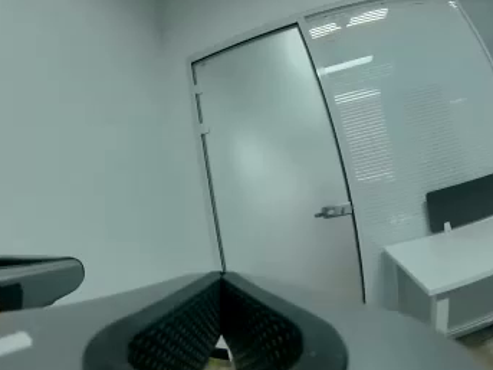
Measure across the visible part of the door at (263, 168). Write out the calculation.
Actual size ≈ 84.1 cm
Endpoints: (207, 178), (339, 155)
Apparent size = √((339 − 207)² + (178 − 155)²) = 134 px
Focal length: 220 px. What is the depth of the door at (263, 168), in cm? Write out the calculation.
Distance from the camera = focal length × actual size ÷ apparent size = 220 × 84.1 ÷ 134 = 138.1 cm
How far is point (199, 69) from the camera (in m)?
1.59
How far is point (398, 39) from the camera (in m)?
1.04
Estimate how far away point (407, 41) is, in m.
1.01
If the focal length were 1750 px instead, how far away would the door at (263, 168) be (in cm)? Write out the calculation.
Distance from the camera = focal length × actual size ÷ apparent size = 1750 × 84.1 ÷ 134 = 1098.3 cm
